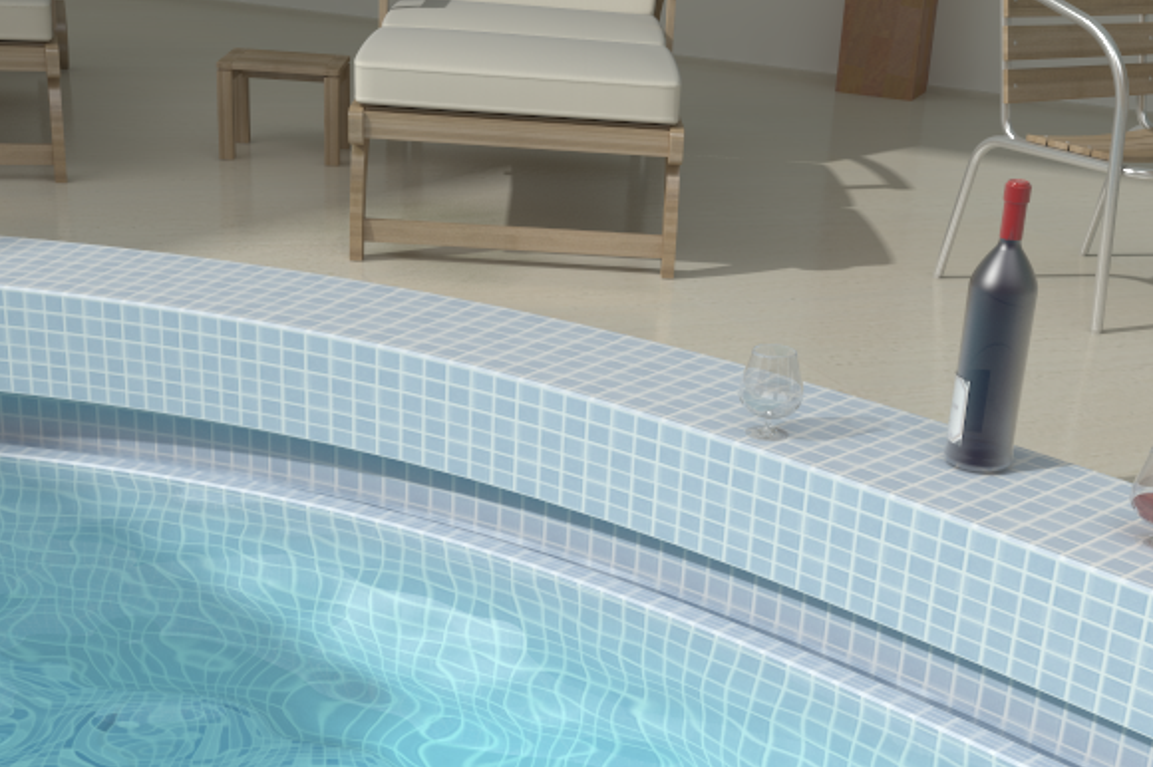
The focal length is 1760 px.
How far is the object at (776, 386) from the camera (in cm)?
275.3
